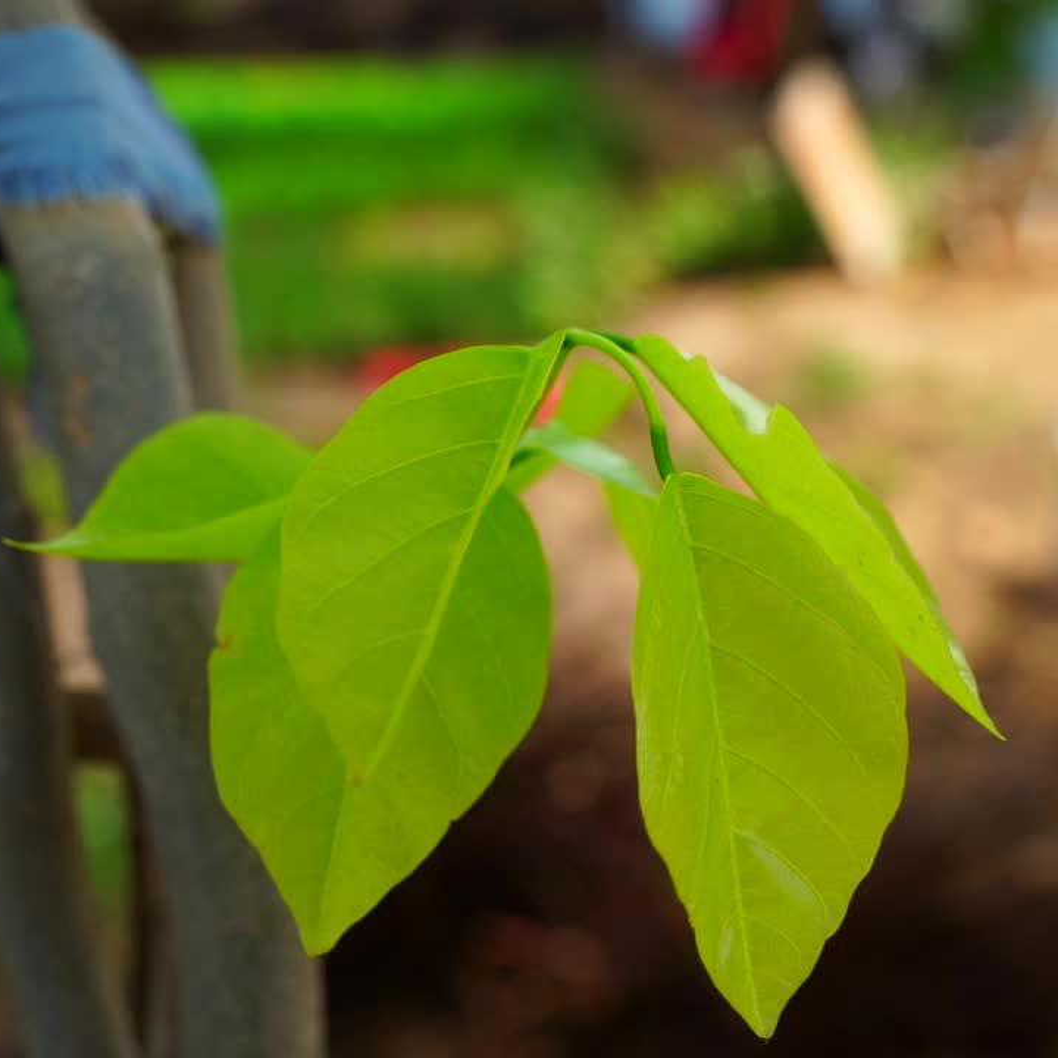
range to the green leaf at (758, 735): 0.35 meters
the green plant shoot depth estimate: 0.36 meters
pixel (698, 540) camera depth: 0.35 meters
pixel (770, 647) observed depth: 0.35 meters
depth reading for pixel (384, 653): 0.34 meters
